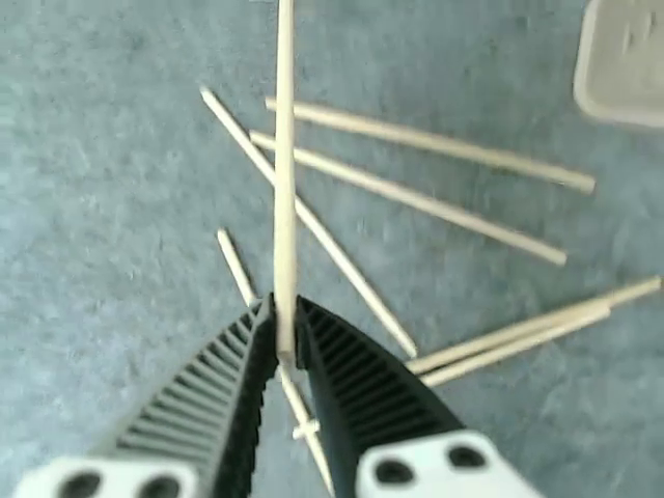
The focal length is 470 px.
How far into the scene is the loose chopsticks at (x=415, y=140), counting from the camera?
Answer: 27.3 centimeters
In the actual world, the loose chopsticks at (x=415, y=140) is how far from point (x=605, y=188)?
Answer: 11.2 centimeters
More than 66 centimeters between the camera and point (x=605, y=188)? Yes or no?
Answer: No
